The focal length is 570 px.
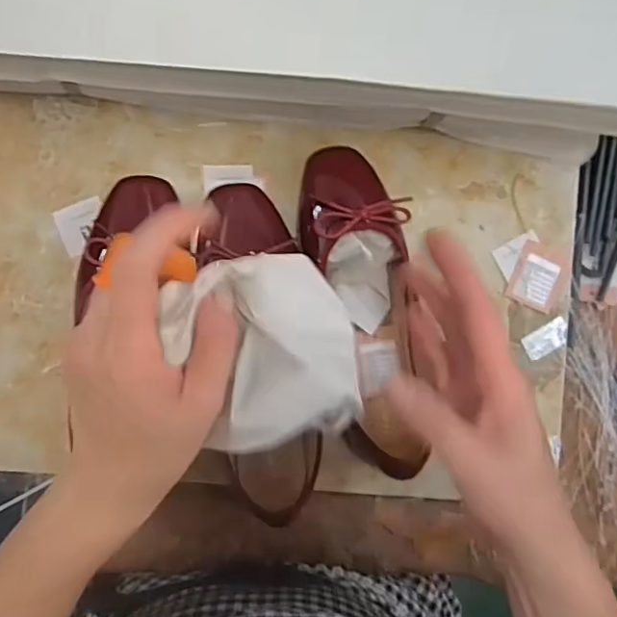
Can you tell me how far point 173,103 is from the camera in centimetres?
43.4

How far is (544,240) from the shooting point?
1.560ft

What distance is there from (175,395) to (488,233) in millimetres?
318

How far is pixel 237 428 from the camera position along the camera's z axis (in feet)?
0.85

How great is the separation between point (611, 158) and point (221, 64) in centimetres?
33.1

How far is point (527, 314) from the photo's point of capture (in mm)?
467

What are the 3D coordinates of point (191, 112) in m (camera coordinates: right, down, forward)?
(-0.091, -0.149, 0.437)

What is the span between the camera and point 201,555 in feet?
1.36

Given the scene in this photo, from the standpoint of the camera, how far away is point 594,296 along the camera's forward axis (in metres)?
0.48

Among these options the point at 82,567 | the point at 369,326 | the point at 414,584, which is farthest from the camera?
the point at 414,584

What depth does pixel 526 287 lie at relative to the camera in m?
0.47

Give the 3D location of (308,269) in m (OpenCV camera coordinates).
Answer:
(-0.001, -0.018, 0.277)

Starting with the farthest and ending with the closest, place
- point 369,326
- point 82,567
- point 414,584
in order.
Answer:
point 414,584, point 369,326, point 82,567

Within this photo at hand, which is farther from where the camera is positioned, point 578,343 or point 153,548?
point 578,343

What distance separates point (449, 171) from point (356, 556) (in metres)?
0.31

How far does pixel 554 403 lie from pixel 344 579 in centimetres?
21.7

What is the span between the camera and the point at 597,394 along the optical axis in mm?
475

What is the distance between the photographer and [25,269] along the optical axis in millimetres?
404

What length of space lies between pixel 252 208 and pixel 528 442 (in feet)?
0.79

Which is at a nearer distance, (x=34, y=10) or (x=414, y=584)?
(x=34, y=10)

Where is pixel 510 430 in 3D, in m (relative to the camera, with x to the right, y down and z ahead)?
(0.095, 0.059, 0.275)

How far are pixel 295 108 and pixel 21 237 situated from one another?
0.752 ft

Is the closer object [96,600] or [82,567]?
[82,567]
